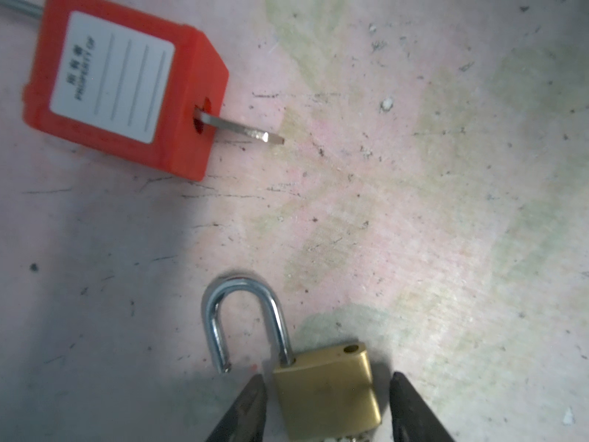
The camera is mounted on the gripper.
Operator: In this frame rotated by 180 degrees, is the steel shackle to the left or right of the brass padlock?
Robot: right
Operator: If an outpainting tool extended the scene outward past the brass padlock, away from the steel shackle, which border would grow, left or right?
Robot: right
Operator: Ranked by vertical place in the image, with rank 1 nearest the top edge, which of the brass padlock or the steel shackle has the lower-numbered rank?
Robot: the steel shackle
